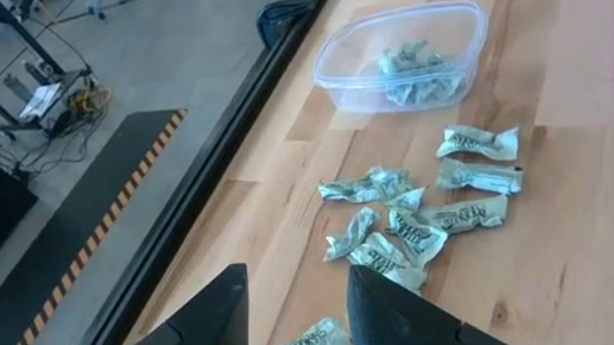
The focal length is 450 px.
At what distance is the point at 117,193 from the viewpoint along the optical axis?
6.802 feet

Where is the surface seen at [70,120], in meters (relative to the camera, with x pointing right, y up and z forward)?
(-1.535, 0.338, 2.806)

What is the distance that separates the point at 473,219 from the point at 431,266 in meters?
0.041

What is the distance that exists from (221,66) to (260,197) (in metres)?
2.233

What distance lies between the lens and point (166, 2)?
3.575 meters

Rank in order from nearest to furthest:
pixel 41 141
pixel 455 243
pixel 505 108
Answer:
pixel 455 243 < pixel 505 108 < pixel 41 141

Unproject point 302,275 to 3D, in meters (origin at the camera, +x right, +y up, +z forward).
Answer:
(-0.004, -0.079, 0.343)

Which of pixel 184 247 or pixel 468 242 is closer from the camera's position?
pixel 468 242

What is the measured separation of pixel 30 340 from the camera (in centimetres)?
166.9

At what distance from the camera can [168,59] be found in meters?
2.863

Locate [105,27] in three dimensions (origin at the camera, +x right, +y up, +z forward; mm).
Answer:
(-1735, 1247, 3796)

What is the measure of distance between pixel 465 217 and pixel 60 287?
6.329 ft

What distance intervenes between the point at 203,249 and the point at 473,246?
0.226 metres

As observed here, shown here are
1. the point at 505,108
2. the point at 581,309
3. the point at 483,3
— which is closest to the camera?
the point at 581,309

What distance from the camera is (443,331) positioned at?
0.072 m

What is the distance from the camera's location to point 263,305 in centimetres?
33.8

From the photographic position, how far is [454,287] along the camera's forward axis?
29.4 centimetres

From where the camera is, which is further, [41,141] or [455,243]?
[41,141]

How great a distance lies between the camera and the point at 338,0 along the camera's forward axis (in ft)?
1.977

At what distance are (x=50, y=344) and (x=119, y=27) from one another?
2.807 m

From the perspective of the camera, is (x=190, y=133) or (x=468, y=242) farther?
(x=190, y=133)

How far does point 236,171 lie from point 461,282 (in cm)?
24.7

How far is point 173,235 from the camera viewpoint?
0.414 meters
